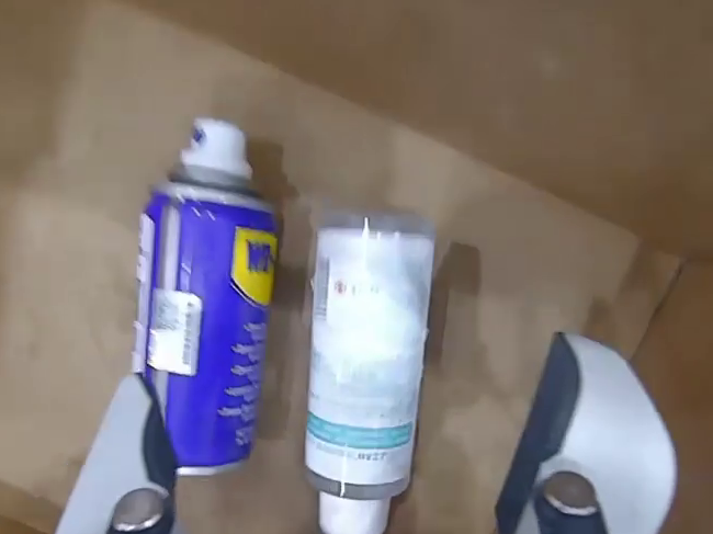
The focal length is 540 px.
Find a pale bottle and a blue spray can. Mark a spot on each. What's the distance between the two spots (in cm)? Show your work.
Pale bottle: pixel (369, 356), depth ≈ 16.9 cm
Blue spray can: pixel (207, 332), depth ≈ 17.5 cm
Difference across the image ≈ 5.3 cm
Depth difference = 17.5 - 16.9 = 0.6 cm
Total distance = √(difference across the image² + depth difference²) = √(5.3² + 0.6²) = 5.3 cm
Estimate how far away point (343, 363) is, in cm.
17.0
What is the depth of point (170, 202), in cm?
16.9
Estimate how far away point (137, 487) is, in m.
0.092
